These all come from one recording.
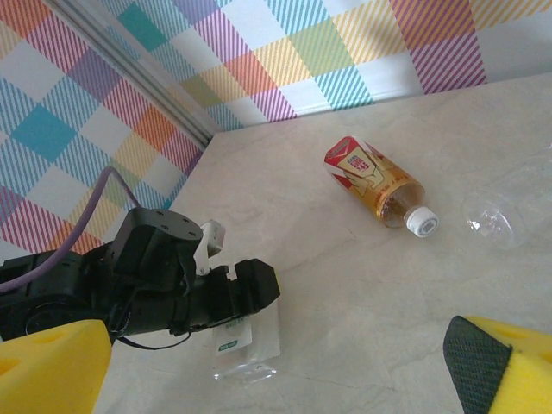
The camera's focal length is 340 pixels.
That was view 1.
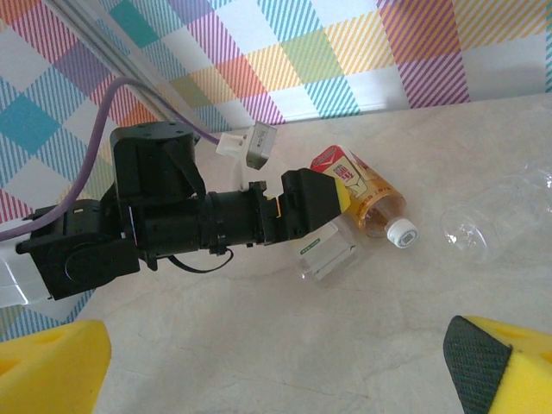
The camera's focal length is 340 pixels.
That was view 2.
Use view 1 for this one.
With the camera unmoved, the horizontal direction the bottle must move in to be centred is left.
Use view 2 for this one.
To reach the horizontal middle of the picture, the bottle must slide left.
